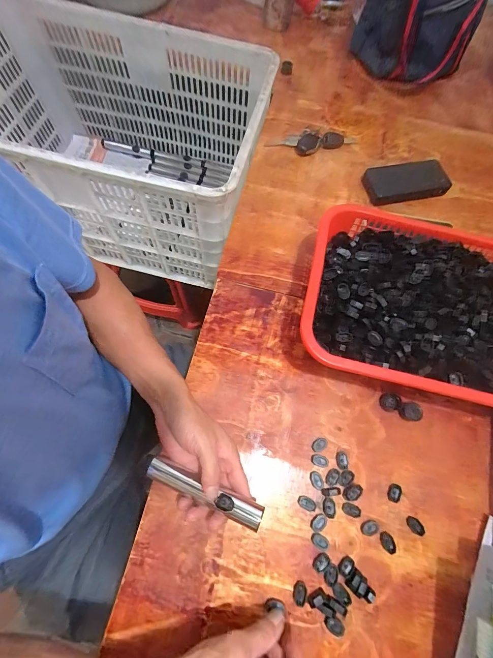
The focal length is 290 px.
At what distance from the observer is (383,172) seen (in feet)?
1.798

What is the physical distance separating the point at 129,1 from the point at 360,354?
107.7 centimetres

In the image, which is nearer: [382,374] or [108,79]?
[382,374]

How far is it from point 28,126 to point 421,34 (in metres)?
0.881

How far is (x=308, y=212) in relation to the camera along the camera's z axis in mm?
535

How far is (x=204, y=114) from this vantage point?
0.729m

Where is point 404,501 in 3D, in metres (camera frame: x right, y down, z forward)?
(0.206, 0.223, 0.379)

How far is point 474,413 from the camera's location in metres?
0.424

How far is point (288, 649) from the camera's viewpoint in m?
0.302

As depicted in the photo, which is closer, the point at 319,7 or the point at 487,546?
the point at 487,546

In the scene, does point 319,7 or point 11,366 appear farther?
point 319,7

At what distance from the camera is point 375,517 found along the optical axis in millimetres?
372

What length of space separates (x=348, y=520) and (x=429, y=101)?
825mm

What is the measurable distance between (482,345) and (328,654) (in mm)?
403

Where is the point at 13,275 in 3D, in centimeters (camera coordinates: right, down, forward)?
(-19.2, -4.4, 24.0)

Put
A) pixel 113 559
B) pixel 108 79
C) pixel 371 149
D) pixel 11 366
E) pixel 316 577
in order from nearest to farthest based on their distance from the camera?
1. pixel 11 366
2. pixel 316 577
3. pixel 113 559
4. pixel 371 149
5. pixel 108 79

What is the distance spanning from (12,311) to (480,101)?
0.888m

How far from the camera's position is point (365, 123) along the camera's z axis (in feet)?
2.038

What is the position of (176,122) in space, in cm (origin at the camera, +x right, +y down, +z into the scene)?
(-18.4, -54.5, 77.0)

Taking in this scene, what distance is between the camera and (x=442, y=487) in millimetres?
389

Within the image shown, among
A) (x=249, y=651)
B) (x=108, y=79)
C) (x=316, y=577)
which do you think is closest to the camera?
(x=249, y=651)

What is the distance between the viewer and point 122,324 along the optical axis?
14.84 inches

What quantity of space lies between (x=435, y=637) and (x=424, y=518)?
11.6 cm
